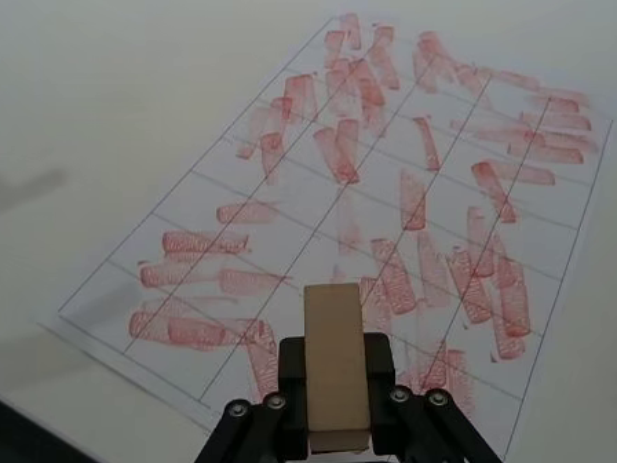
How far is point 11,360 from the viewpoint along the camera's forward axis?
0.836 feet

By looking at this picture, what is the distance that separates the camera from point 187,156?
314mm

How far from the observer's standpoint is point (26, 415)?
0.244 m

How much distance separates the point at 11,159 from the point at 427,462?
29.2 cm

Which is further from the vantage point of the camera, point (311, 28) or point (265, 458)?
point (311, 28)

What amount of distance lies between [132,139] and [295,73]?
0.109m

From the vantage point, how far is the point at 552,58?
13.59 inches

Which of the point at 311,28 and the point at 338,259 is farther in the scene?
the point at 311,28

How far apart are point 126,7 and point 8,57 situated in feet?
0.279

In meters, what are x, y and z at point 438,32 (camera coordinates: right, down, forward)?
(0.089, -0.136, 0.361)

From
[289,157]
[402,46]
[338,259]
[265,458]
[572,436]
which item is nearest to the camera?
[265,458]

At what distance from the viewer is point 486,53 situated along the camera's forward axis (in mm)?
350

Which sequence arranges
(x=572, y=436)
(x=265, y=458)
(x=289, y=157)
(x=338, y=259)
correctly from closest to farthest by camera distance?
(x=265, y=458)
(x=572, y=436)
(x=338, y=259)
(x=289, y=157)

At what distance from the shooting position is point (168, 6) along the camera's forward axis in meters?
0.381

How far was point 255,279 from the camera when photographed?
10.79 inches

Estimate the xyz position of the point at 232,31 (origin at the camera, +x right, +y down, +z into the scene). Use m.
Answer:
(-0.052, -0.137, 0.366)

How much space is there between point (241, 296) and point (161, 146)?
0.359ft

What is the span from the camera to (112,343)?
258 millimetres

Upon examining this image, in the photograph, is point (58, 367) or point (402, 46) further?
point (402, 46)

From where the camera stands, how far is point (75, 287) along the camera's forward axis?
27.3cm

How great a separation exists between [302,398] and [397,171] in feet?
0.582

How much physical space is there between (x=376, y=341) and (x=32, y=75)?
304mm

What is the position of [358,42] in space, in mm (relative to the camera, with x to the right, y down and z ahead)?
(34, -127, 358)
